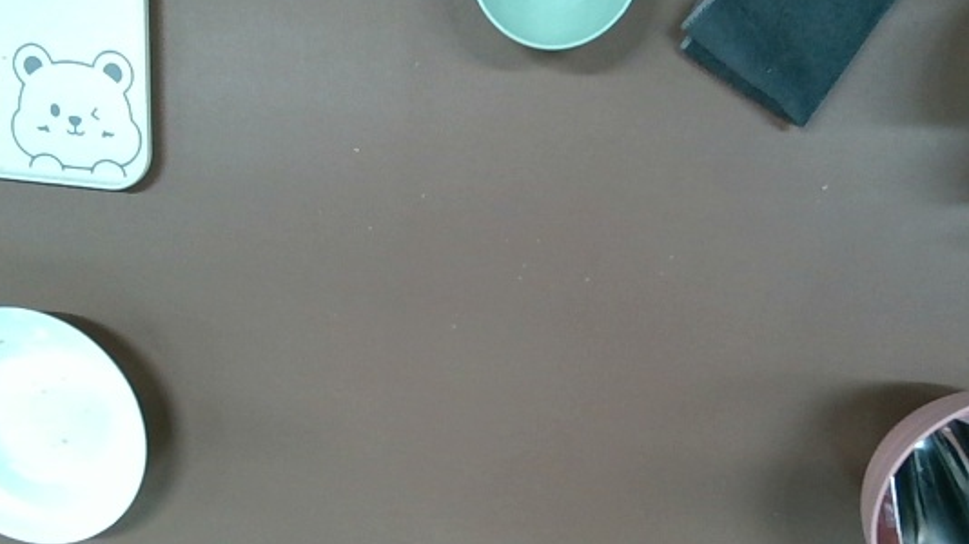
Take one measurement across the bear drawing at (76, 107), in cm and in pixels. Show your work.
True size ≈ 8.7 cm
Edge pixels: (71, 167), (80, 62)
Size in pixels = √((80 − 71)² + (167 − 62)²) = 105 px
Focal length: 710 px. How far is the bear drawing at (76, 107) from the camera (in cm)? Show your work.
Distance from the camera = focal length × true size / size in pixels = 710 × 8.7 / 105 = 58.8 cm
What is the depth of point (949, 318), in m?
0.557
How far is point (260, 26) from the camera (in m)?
0.558
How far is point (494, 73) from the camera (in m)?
0.549
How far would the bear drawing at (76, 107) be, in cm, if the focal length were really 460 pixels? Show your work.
Distance from the camera = focal length × true size / size in pixels = 460 × 8.7 / 105 = 38.1 cm
